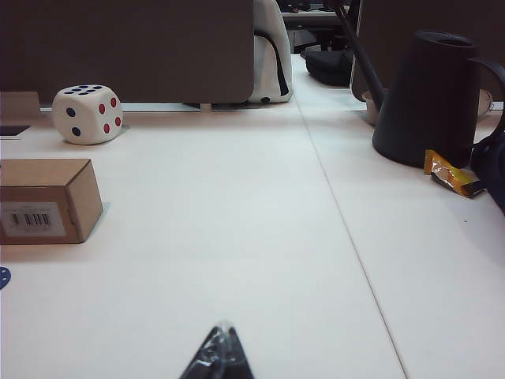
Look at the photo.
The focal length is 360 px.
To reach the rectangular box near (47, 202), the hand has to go left.
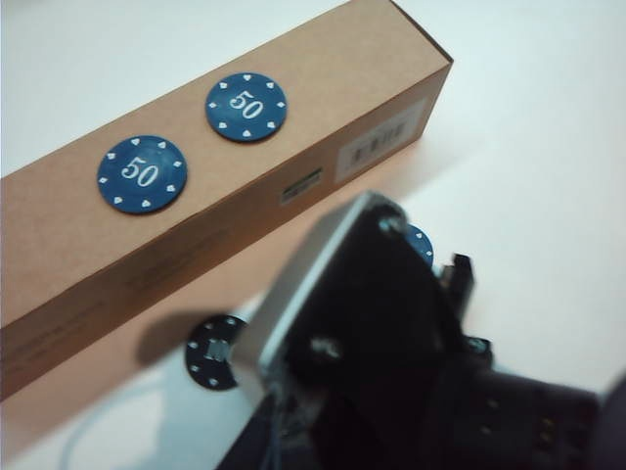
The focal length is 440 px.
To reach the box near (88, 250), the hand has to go left.
